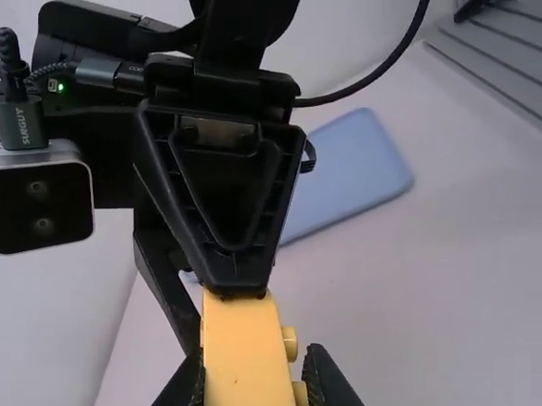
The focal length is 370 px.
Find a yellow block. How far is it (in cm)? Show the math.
Location: (244, 373)
Endpoints: (204, 374), (289, 373)
Size in pixels = √((289 − 204)² + (374 − 373)²) = 85 px
Physical size ≈ 1.9 cm
Distance = focal length × physical size ÷ size in pixels = 370 × 1.9 ÷ 85 = 8.3 cm
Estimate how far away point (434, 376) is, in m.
0.320
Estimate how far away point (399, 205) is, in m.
0.484
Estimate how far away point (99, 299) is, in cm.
64.9
